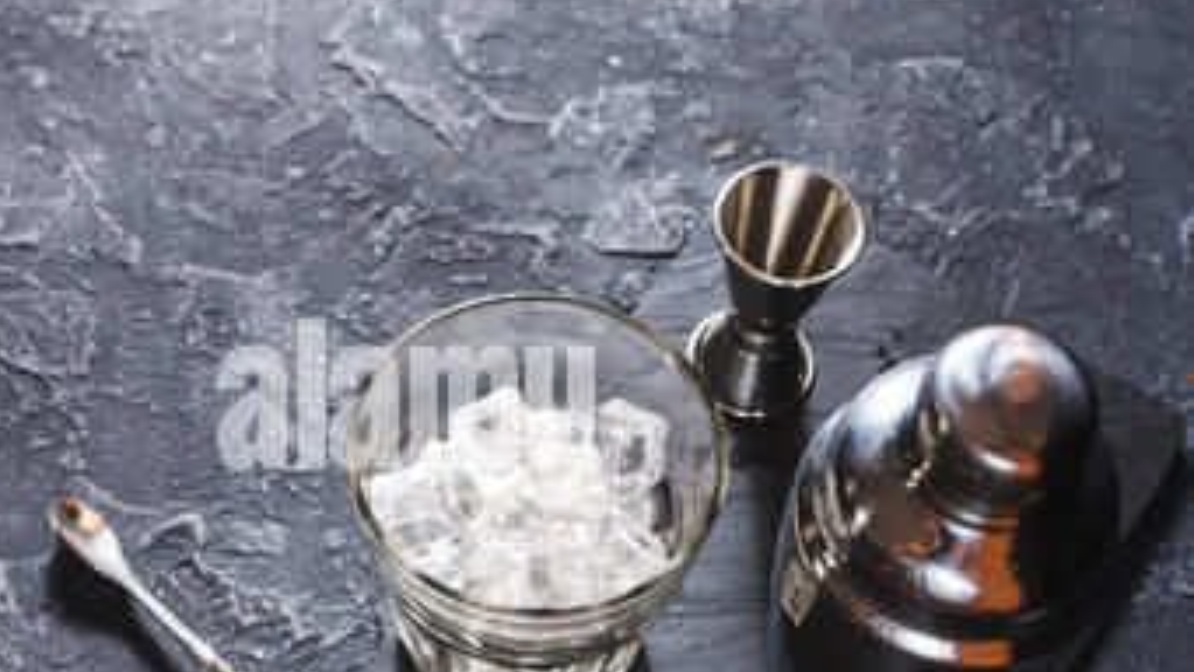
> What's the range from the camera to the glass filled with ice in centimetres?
It's about 69 cm away.
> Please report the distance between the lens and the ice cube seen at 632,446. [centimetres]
That's 71 cm.
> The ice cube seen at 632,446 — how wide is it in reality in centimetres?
roughly 2 cm
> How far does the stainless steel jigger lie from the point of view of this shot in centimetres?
Roughly 72 cm from the viewpoint.
